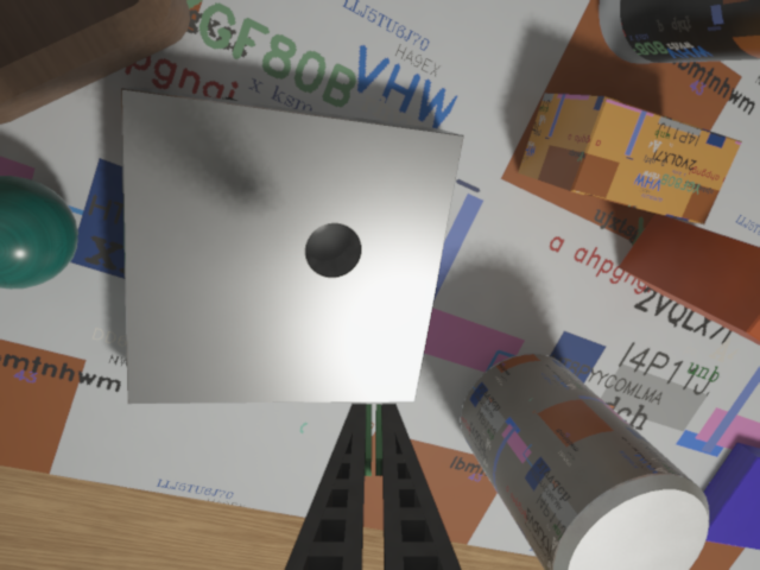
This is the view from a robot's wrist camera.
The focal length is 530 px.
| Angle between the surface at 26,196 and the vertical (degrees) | 26 |
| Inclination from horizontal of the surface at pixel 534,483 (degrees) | 90 |
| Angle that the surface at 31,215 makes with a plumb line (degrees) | 41 |
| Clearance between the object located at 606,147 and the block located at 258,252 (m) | 0.04 |
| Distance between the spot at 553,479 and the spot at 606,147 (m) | 0.14 |
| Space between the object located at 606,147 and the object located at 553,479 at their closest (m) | 0.09 |
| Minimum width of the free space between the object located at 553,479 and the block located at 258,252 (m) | 0.04 |
